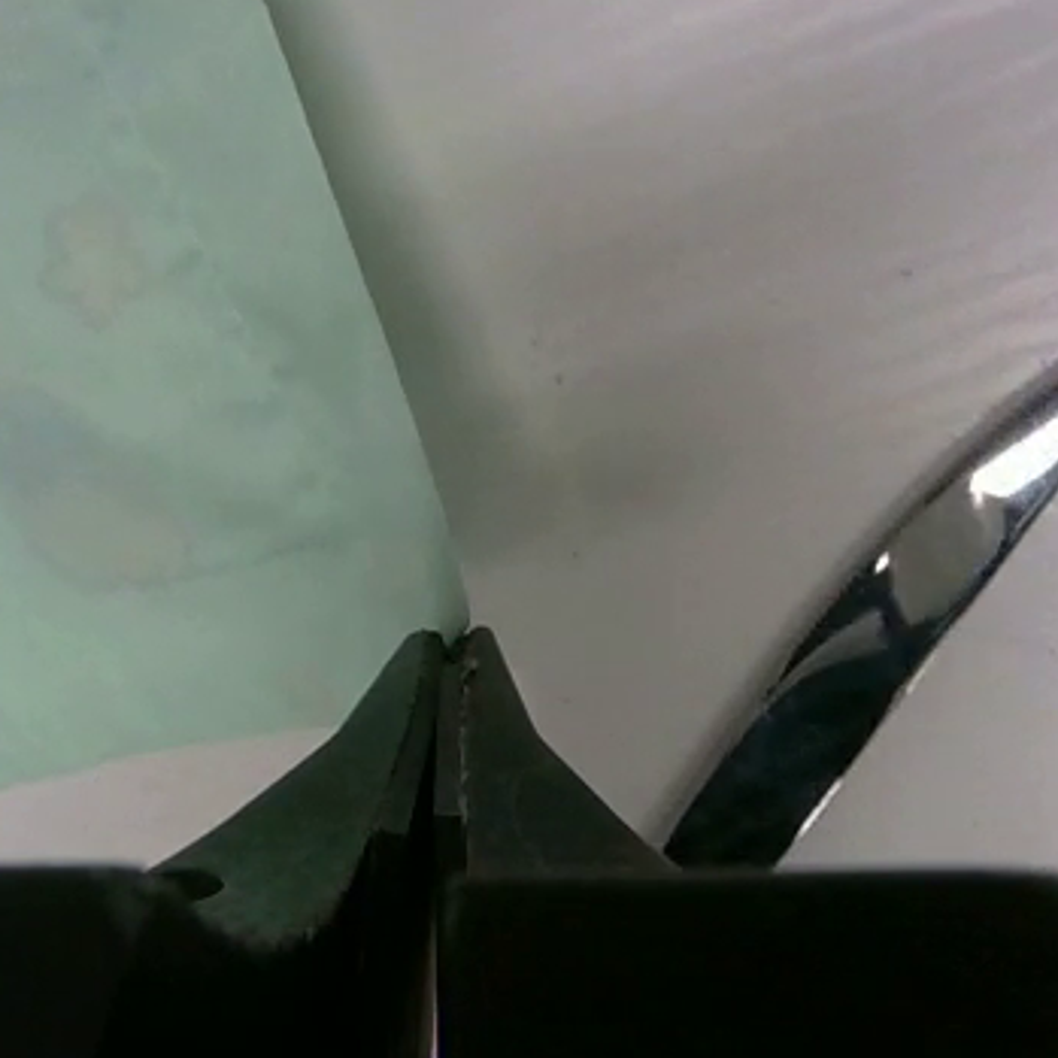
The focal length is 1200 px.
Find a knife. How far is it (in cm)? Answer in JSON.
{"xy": [950, 538], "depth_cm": 16.4}
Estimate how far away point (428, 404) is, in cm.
16.9
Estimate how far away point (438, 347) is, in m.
0.165
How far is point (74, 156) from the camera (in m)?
0.161
